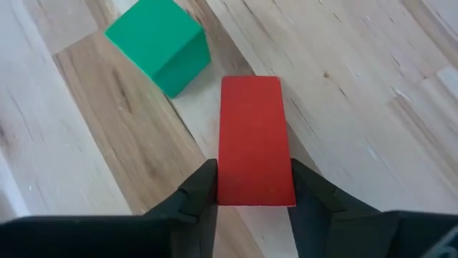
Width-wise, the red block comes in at 2.8 cm.
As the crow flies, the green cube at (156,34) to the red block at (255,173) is 6.9 cm.
